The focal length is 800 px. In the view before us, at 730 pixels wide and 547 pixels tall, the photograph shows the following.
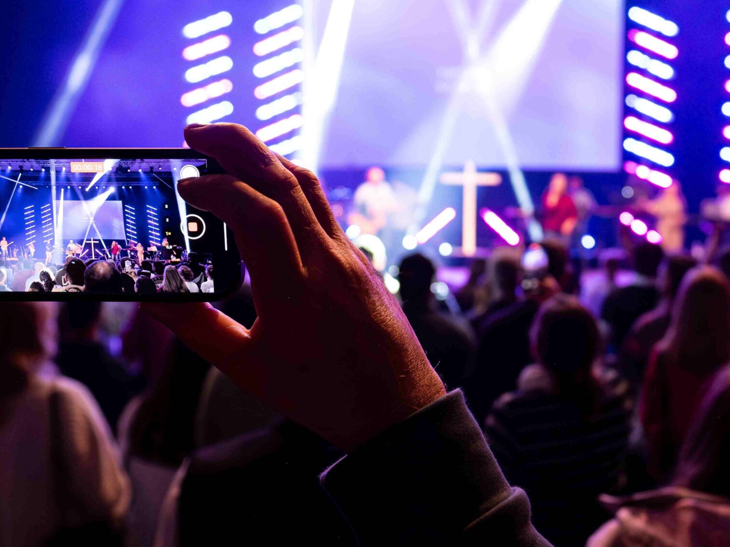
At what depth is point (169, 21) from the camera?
447 inches

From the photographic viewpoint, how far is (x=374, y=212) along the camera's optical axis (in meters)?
9.90

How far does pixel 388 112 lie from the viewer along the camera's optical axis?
1099 cm

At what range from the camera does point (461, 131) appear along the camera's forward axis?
10931 mm

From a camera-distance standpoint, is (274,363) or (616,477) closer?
(274,363)

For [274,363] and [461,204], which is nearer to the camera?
[274,363]

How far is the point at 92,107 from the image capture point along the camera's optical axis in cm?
1150

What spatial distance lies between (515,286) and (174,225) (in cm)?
275

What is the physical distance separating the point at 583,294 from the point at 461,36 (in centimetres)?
497

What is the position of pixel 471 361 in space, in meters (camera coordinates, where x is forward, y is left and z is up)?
(2.79, -0.38, -0.31)

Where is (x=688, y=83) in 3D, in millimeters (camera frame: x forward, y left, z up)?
(10848, -4535, 2678)

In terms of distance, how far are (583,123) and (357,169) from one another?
3.18 meters

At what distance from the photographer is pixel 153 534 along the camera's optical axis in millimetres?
2067

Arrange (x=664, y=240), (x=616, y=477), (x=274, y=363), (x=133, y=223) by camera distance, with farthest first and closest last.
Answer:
(x=664, y=240), (x=616, y=477), (x=133, y=223), (x=274, y=363)

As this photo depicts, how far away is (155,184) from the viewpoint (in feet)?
2.65

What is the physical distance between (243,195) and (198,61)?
11.4 metres

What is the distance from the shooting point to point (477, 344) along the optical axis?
9.80 ft

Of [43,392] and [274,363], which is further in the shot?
[43,392]

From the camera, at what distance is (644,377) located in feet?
8.66

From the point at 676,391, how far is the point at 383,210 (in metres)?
7.66

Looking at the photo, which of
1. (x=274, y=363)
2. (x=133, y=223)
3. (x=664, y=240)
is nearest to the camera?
(x=274, y=363)

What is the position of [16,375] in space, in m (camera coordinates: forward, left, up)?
(2.12, 0.87, -0.26)

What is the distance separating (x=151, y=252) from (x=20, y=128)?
1175 cm
